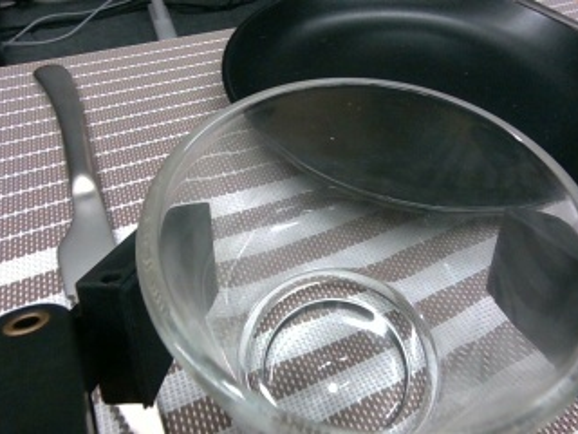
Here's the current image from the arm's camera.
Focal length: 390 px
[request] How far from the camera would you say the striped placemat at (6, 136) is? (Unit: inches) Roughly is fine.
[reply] 8 inches.
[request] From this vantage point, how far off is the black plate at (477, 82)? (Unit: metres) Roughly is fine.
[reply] 0.22 metres.
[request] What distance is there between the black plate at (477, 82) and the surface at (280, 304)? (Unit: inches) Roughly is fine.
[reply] 7 inches.
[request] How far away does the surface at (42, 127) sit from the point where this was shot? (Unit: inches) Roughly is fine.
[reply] 8 inches.
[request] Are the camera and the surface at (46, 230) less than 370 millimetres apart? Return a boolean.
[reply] True
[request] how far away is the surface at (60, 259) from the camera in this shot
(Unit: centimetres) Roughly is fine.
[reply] 16 centimetres.
